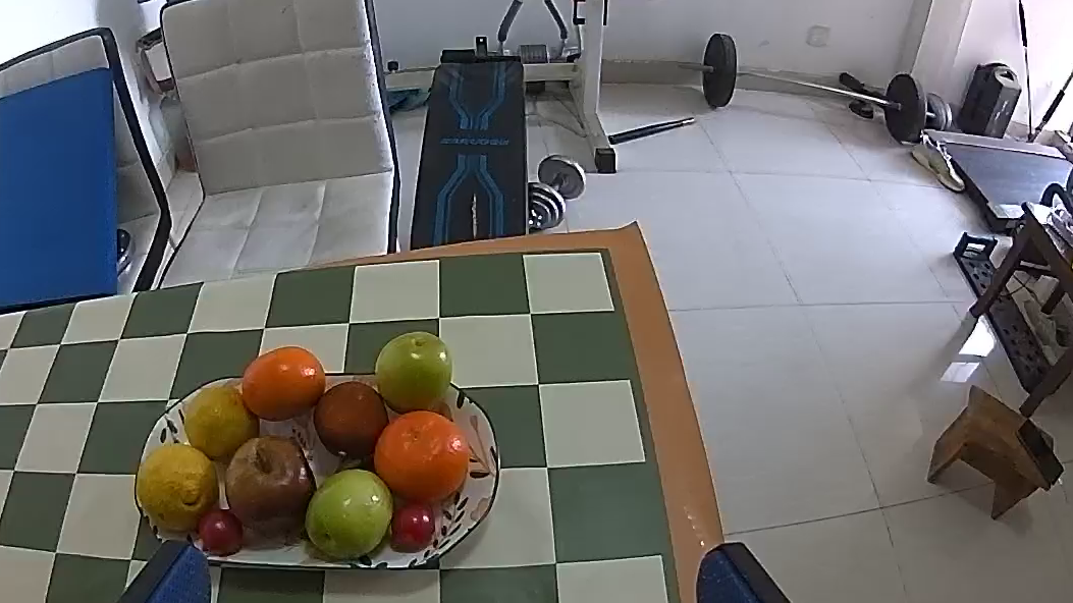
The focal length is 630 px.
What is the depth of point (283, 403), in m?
0.428
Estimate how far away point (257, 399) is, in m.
0.429
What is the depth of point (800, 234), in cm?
159.7
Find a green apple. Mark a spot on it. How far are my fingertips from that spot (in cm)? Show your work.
Where the fingertips would meet: pixel (455, 545), depth ~ 12.9 cm
Green apple: pixel (351, 509), depth ~ 37.6 cm
Ahead = object depth - fingertip depth = 37.6 - 12.9 = 24.7 cm
Right of the fingertips ~ -6.2 cm
Down from the fingertips ~ 4.8 cm
Total distance = sqrt(ahead**2 + right**2 + down**2) = sqrt(24.7**2 + (-6.2)**2 + 4.8**2) = 25.9 cm
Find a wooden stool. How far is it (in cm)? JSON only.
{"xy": [973, 445], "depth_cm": 97.8}
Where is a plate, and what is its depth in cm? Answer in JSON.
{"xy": [469, 505], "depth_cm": 41.4}
